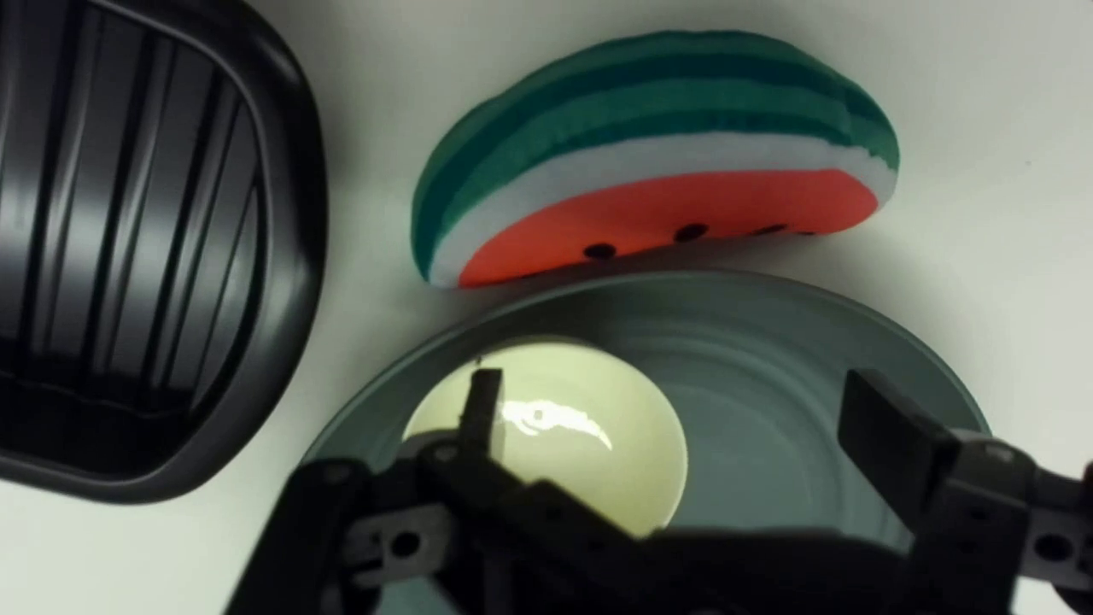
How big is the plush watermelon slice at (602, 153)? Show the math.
Actual size ≈ 11.7 cm
Edges: (420, 181), (881, 112)
Size in the image = √((881 - 420)² + (181 - 112)²) = 466 px
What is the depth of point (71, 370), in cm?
20.2
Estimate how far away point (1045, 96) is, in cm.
18.3
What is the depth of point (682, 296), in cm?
18.4
